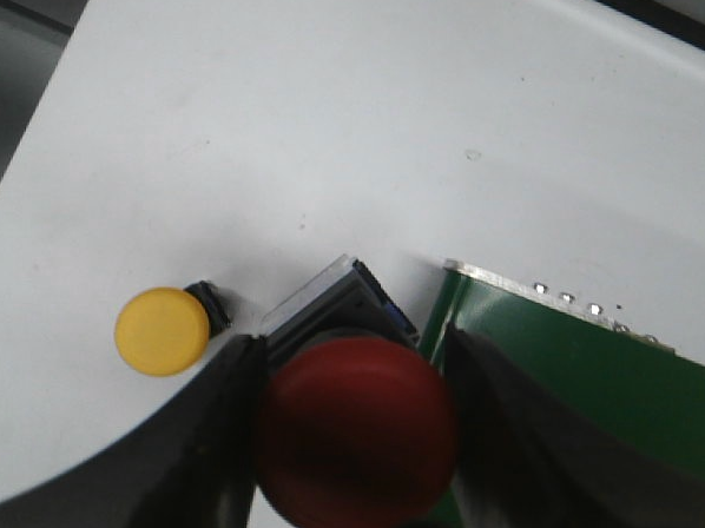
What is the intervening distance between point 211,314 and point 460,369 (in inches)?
7.67

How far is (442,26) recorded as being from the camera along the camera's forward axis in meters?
0.333

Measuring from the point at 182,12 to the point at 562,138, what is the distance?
0.230 m

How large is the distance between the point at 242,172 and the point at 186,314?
0.348 feet

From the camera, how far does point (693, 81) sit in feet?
1.141

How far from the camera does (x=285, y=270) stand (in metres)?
0.323

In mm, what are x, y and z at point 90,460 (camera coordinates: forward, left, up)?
(75, 33, -25)

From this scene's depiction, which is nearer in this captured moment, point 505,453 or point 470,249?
point 505,453

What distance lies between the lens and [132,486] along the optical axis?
6.7cm

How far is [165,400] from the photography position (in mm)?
316

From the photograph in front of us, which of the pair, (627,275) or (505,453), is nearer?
(505,453)

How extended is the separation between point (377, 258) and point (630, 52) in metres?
0.197

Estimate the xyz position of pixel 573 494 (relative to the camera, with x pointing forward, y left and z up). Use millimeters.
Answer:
(68, -25, -26)

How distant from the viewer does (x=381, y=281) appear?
326mm

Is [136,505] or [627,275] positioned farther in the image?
[627,275]

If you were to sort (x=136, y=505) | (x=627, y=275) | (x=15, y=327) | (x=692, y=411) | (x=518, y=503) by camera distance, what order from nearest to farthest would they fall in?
(x=136, y=505) → (x=518, y=503) → (x=692, y=411) → (x=15, y=327) → (x=627, y=275)

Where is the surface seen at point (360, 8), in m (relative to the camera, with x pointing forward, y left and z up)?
(0.329, -0.004, 0.147)

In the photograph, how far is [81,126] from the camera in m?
0.314

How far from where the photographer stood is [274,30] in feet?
1.065

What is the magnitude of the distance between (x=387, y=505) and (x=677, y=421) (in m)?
0.222

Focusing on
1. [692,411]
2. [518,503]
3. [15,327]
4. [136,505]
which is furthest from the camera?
[15,327]

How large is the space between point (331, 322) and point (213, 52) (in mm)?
232

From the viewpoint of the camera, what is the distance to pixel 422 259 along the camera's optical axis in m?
0.329
